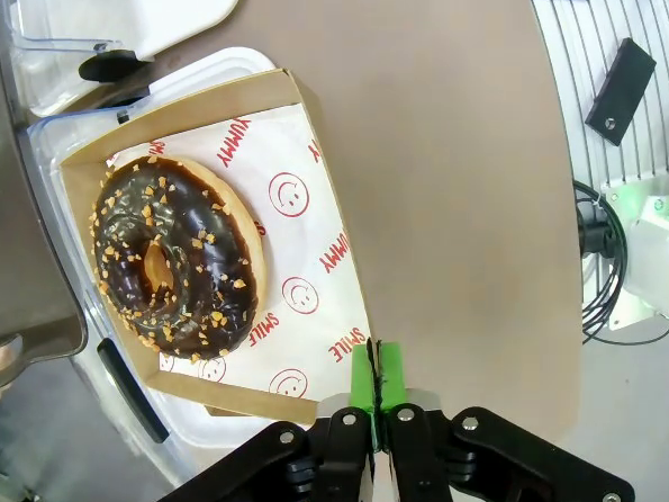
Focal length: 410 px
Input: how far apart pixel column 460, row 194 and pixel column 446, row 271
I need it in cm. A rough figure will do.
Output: 8 centimeters.
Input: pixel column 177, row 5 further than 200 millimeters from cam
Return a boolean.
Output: True
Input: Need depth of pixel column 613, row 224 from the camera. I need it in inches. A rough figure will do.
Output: 18 inches.
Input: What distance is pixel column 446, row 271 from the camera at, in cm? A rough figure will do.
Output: 42 centimeters.
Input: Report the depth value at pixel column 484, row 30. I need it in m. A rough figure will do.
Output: 0.34 meters.
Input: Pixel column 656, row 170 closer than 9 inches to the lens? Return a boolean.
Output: False
